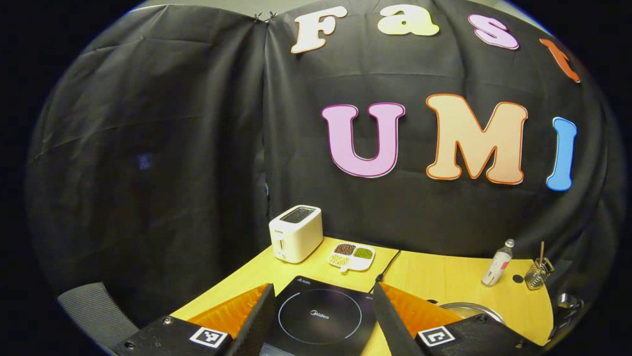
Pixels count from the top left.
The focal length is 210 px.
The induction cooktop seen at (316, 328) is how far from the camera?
Roughly 30.6 cm from the viewpoint.
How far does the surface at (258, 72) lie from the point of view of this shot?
Roughly 76.7 cm.
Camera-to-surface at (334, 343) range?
The surface at (334, 343) sits about 26.3 cm away.
